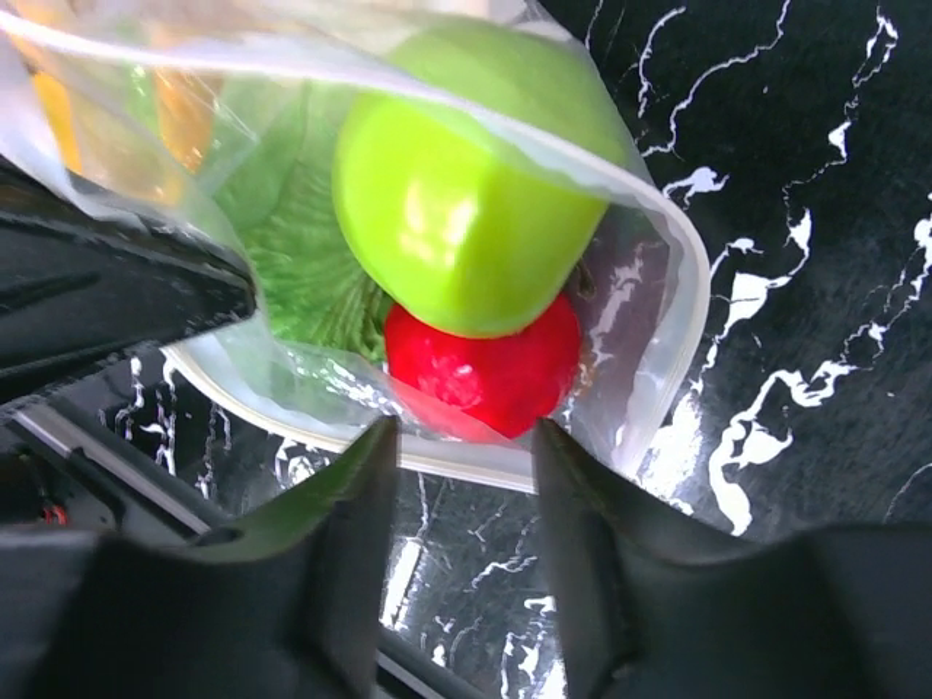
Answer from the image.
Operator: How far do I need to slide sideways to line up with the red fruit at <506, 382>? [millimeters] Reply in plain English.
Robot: For the fingers to line up with the red fruit at <506, 382>, the hand should shift 14 mm right.
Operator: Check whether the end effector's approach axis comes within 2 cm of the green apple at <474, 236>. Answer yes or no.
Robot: No.
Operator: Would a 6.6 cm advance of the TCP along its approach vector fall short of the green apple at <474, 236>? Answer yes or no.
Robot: No.
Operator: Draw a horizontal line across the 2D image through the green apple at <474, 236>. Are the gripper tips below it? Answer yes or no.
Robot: Yes.
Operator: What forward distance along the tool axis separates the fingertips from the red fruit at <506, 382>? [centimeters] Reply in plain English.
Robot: The forward distance from the fingertips along the tool axis to the red fruit at <506, 382> is 4.4 cm.
